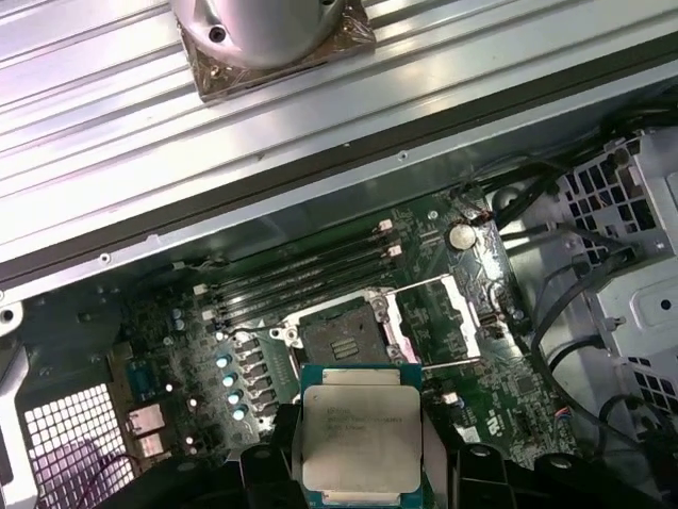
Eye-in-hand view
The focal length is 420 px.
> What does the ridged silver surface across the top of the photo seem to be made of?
Metal, probably aluminium
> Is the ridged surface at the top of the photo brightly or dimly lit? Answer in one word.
Brightly
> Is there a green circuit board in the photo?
Yes, there is a green circuit board in the photo.
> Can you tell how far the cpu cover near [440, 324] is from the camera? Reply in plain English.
32.5cm.
